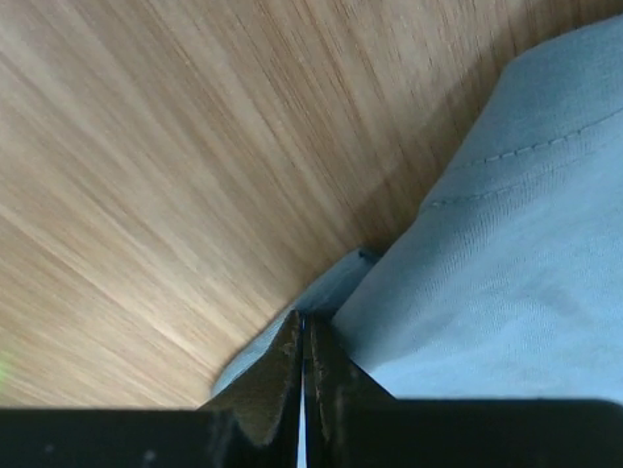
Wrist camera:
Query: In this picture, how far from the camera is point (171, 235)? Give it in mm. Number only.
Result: 127
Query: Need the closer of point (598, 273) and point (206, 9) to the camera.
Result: point (206, 9)
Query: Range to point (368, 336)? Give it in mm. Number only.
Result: 133
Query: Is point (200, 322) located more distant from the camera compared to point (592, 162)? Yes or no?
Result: Yes
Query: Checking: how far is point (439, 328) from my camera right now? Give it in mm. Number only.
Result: 140
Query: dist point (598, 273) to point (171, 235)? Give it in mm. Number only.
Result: 112
